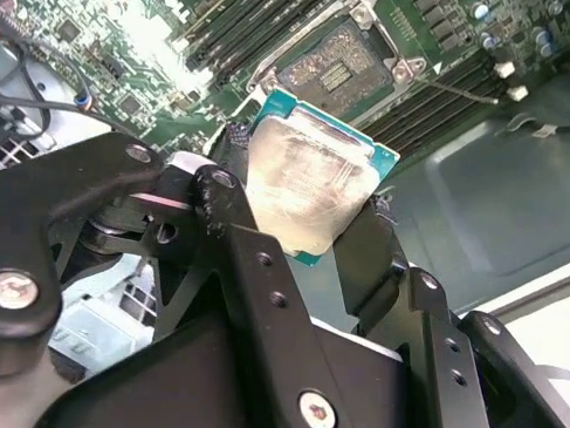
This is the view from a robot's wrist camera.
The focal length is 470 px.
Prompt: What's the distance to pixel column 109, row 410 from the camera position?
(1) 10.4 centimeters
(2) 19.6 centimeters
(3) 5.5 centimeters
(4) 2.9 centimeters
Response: 3

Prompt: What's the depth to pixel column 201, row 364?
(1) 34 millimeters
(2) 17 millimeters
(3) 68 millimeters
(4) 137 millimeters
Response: 3

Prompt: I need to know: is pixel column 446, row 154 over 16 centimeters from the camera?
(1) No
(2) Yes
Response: 2

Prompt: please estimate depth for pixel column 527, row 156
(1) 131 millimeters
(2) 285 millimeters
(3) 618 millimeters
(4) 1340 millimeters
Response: 2

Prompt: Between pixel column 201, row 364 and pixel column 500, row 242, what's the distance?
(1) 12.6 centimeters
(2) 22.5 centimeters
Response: 2

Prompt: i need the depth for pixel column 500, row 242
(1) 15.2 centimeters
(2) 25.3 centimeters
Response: 2

